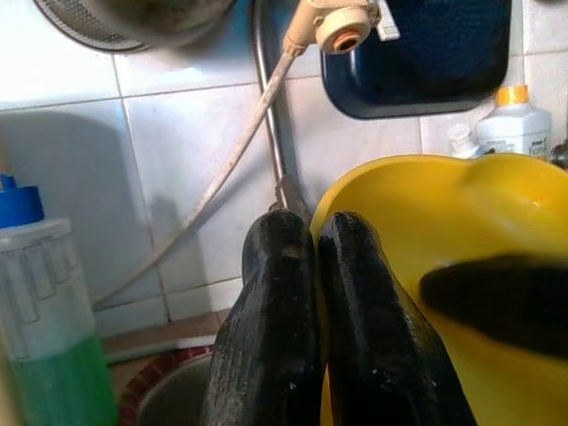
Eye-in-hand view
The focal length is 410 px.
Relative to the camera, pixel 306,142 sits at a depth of 0.511 metres.
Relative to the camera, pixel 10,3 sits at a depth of 0.404 metres.
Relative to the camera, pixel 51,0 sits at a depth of 0.385 metres.
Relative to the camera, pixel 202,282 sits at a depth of 0.493 metres.
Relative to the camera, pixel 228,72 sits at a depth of 0.473 metres.
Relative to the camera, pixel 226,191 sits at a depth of 0.487 metres.
